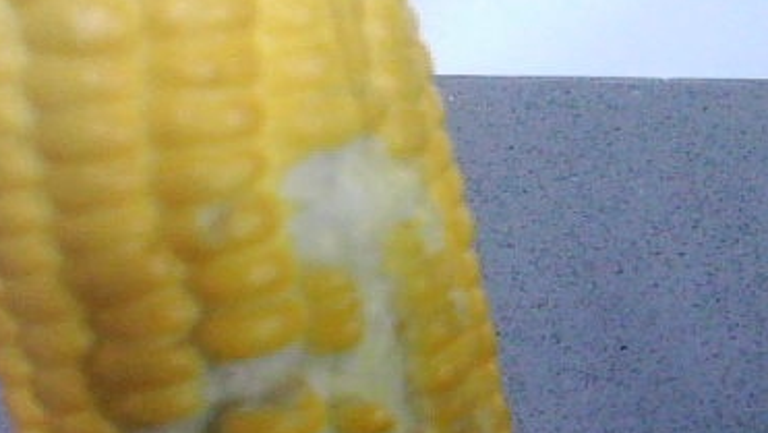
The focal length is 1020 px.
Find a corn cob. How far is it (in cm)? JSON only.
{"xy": [191, 152], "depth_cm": 7.5}
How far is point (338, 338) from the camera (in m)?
0.081
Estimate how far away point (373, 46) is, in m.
0.081
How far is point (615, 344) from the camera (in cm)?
48.3
